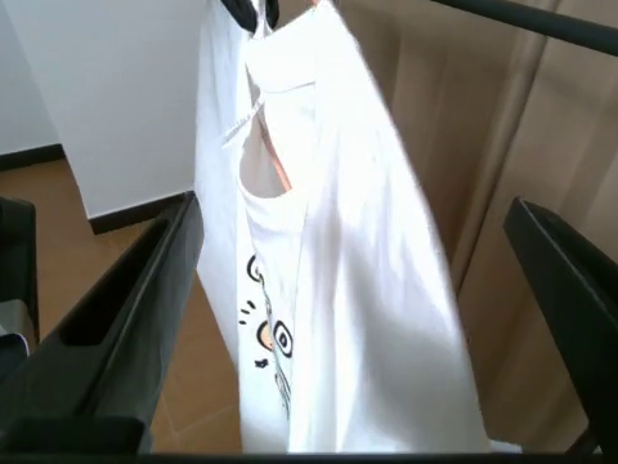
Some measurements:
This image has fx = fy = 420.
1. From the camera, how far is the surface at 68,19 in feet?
Roughly 4.9 ft.
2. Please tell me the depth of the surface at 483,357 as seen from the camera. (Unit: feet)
Roughly 3.8 ft.
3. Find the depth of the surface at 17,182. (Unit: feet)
Roughly 7.5 ft.
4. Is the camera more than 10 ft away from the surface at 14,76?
No.
